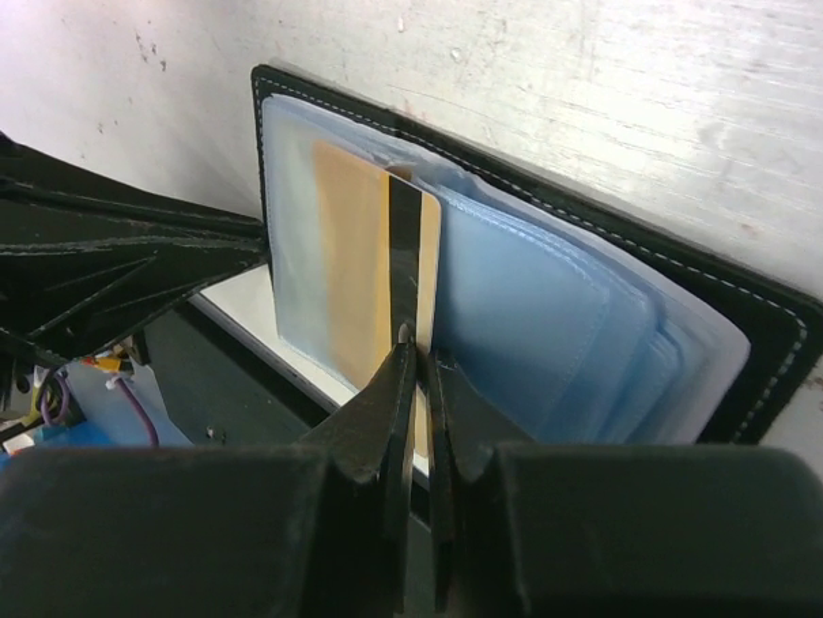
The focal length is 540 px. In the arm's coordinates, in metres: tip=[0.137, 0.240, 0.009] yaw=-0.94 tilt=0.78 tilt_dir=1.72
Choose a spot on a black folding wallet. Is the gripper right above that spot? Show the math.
Black folding wallet: pixel (786, 326)
Where the gripper would land: (447, 339)
Gap right in the picture ≈ 0.077 m
Gap up in the picture ≈ 0.041 m
Picture right, in the arm's axes = (cos(yaw), sin(yaw)) = (cos(-0.94), sin(-0.94)) = (0.590, -0.808)
Picture up, in the arm's axes = (-sin(yaw), cos(yaw)) = (0.808, 0.590)
Move = gap right · picture right + gap up · picture up = 0.077 · (0.590, -0.808) + 0.041 · (0.808, 0.590) = (0.079, -0.038) m
New position = tip + move = (0.137, 0.240) + (0.079, -0.038) = (0.216, 0.202) m
Distance to move = √(0.079² + (-0.038)²) = 0.088 m
Lined up (within 0.02 m)? 0.088 ≥ 0.02, so no
